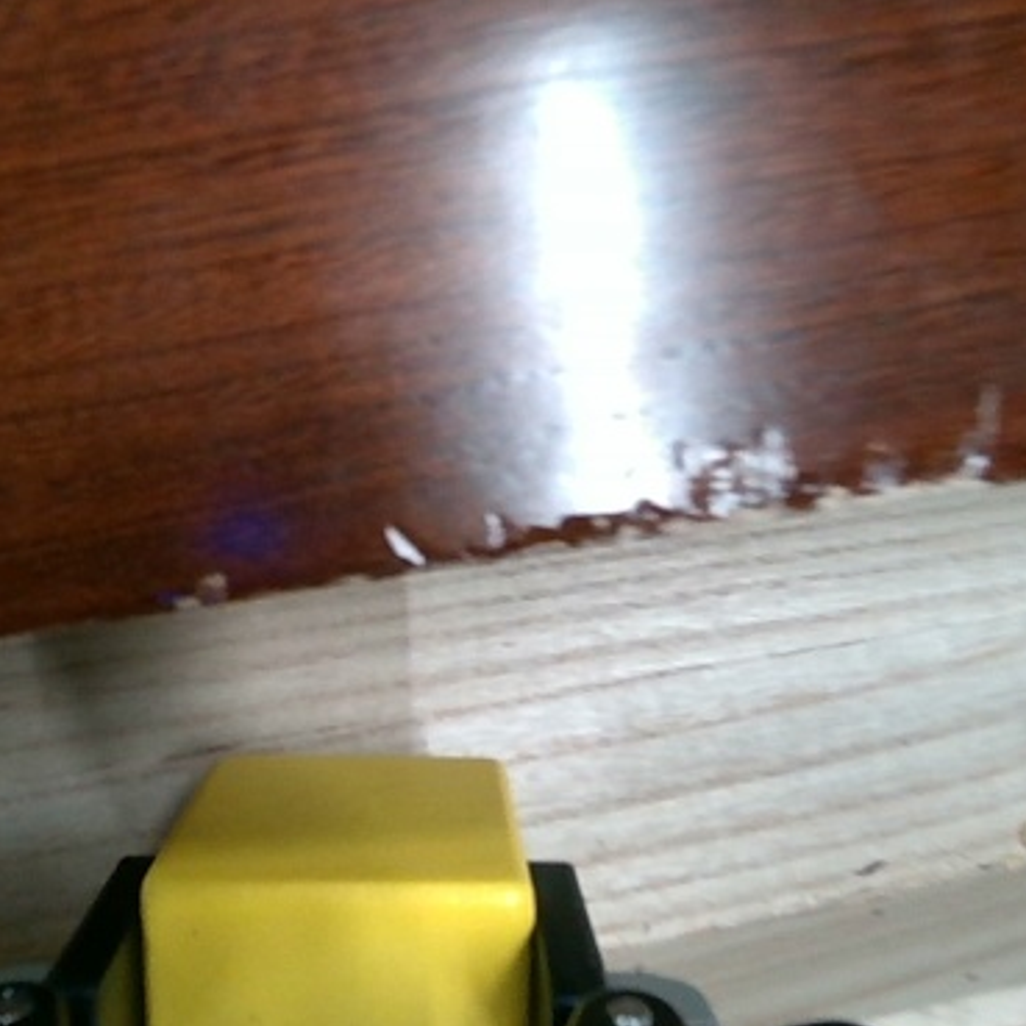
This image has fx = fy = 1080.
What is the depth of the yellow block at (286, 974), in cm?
13.2
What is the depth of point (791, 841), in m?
0.215
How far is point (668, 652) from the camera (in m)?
0.209
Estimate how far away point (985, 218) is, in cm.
12.1
